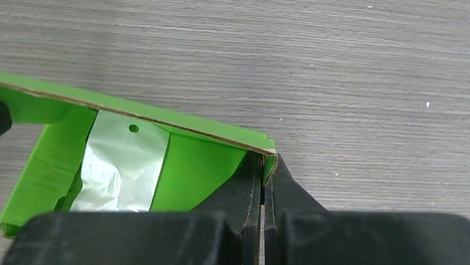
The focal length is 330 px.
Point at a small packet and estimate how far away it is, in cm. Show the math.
Position in the image: (126, 146)
Opposite edges: (83, 159), (158, 177)
Size in the image = √((158 - 83)² + (177 - 159)²) = 77 px
Actual size ≈ 3.7 cm
Distance = focal length × actual size / size in the image = 330 × 3.7 / 77 = 15.9 cm
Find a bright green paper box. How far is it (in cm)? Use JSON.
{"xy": [207, 149], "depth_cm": 17.1}
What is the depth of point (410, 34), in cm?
26.2
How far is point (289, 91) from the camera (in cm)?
23.6
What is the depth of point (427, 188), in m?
0.226
